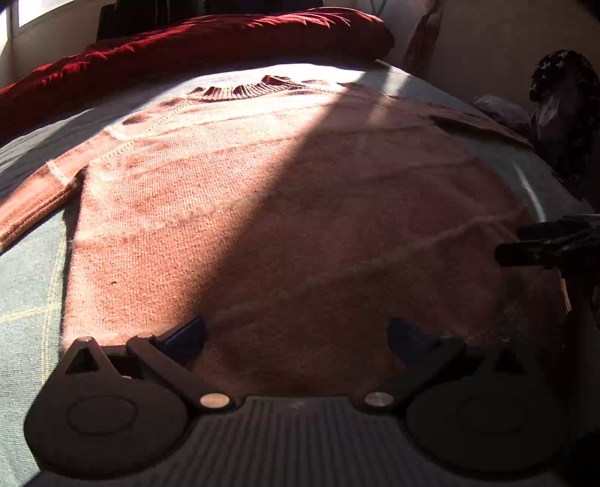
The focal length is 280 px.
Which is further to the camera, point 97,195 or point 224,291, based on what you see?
point 97,195

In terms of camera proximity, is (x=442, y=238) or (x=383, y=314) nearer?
(x=383, y=314)

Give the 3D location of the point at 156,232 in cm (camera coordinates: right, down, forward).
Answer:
(-10.2, -1.5, 18.5)

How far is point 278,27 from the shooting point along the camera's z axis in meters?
0.61

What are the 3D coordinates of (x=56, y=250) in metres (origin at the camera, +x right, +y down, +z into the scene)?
(-0.206, -0.002, 0.173)

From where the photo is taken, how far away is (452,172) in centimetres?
27.0

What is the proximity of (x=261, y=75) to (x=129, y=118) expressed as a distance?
302 millimetres

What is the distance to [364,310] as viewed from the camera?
0.16 meters

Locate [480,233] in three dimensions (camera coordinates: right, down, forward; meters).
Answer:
(0.162, -0.017, 0.208)

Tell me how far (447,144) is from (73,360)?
0.42 m

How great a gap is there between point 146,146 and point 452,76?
1.94m

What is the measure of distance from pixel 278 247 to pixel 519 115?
1.42 meters

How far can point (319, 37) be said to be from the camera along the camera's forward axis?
674 mm

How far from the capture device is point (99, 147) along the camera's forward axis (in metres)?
0.29

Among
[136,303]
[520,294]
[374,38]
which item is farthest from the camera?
[374,38]

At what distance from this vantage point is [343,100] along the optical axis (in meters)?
0.39

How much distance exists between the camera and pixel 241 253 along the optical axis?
0.588ft

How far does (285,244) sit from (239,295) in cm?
4.8

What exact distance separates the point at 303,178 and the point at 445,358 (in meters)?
0.19

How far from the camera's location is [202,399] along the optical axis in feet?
0.20

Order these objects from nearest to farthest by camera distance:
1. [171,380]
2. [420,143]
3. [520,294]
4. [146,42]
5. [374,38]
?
[171,380] → [520,294] → [420,143] → [146,42] → [374,38]

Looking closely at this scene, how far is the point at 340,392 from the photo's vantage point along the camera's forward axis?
127mm

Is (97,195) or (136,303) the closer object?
(136,303)
